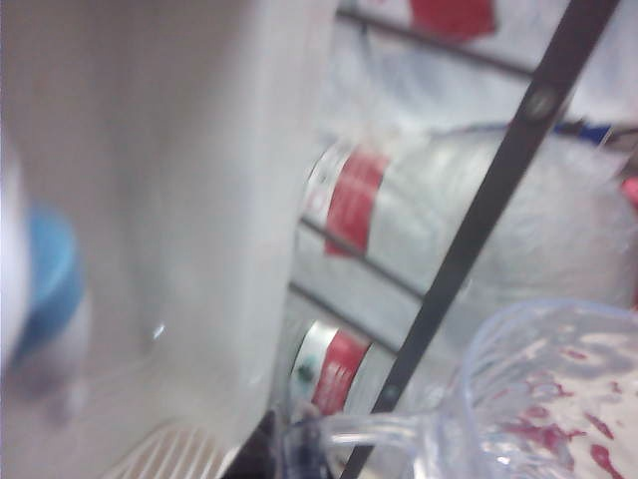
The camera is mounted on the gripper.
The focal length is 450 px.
From where the camera sits, does pixel (318, 43) lie nearer than pixel (313, 354)? Yes or no?
yes
From where the camera sits, does pixel (546, 111) lie nearer than pixel (580, 206)? Yes or no?
yes
From where the camera sits, does pixel (505, 246) lie nearer than pixel (415, 39)? Yes or no?
no
From the viewpoint of this shot, is pixel (555, 33) under 500 millimeters away? Yes or no?
yes
What is the distance between pixel (546, 111) and pixel (415, 39), measured point to point?
~112 millimeters
Distance from pixel (580, 206) to pixel (313, 354)?
~404 millimeters
